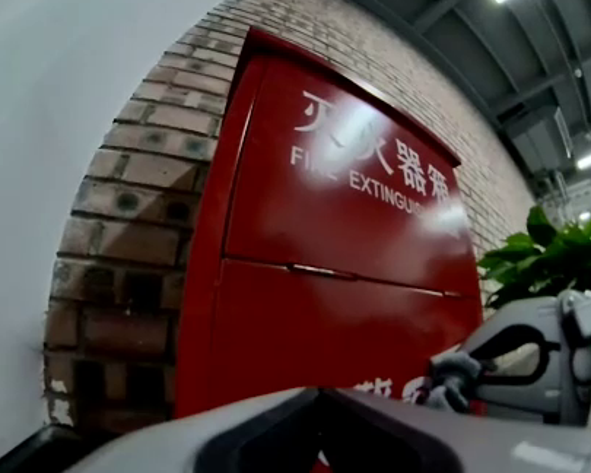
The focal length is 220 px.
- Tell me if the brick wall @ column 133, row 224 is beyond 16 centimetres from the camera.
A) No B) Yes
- B)
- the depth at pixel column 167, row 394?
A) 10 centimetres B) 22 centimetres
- B)
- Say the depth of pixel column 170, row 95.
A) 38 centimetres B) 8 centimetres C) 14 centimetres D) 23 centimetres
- A)
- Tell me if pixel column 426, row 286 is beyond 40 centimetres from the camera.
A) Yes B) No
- B)
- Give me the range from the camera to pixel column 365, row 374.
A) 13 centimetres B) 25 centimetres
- A)
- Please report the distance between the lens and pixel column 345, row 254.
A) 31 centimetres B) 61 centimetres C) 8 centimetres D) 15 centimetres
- D)
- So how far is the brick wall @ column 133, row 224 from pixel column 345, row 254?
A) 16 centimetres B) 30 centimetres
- B)
